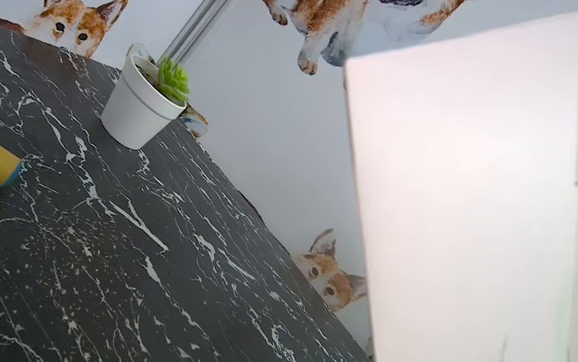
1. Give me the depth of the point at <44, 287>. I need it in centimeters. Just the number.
20
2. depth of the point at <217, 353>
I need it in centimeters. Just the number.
31
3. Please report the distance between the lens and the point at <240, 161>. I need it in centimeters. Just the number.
72
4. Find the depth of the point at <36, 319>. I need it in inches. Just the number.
7
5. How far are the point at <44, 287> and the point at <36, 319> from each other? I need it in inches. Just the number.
1
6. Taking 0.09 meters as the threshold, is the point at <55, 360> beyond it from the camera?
Yes.
